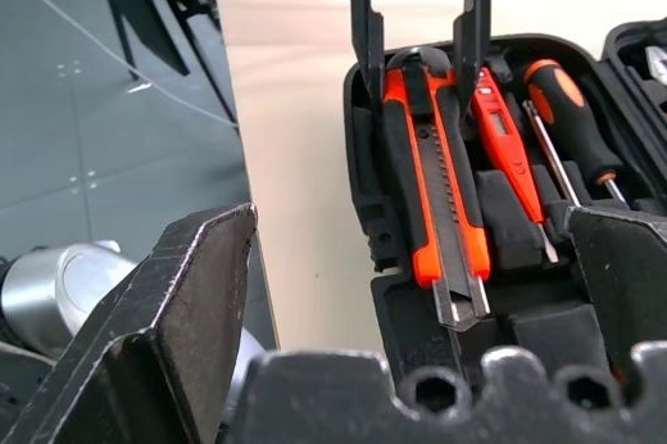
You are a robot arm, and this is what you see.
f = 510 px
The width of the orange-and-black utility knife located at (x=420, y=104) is 0.031 metres.
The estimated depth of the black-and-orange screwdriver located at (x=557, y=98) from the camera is 0.264 metres.
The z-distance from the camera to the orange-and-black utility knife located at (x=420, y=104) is 0.240 metres.
